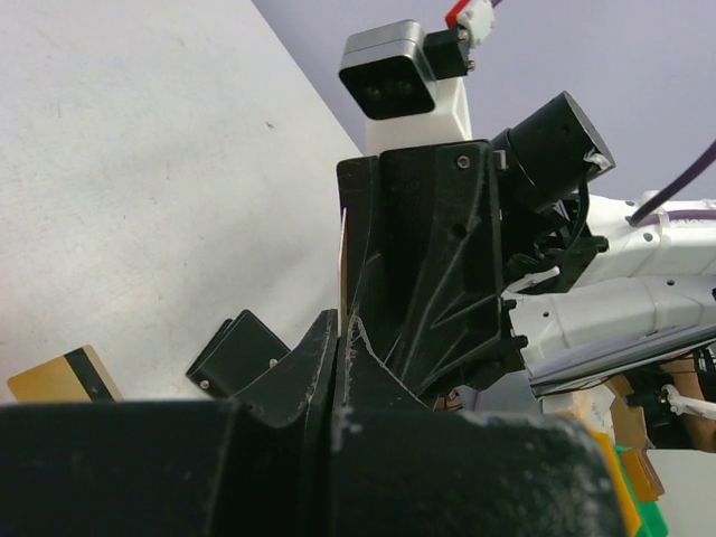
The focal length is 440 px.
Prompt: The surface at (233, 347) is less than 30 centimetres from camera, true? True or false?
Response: false

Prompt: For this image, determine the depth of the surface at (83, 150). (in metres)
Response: The depth is 0.376 metres.

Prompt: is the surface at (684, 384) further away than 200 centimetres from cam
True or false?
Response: false

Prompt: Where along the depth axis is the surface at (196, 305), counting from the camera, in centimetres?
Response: It's about 38.9 centimetres away.

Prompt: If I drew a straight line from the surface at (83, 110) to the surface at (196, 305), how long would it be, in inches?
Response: About 8.1 inches, straight-line.

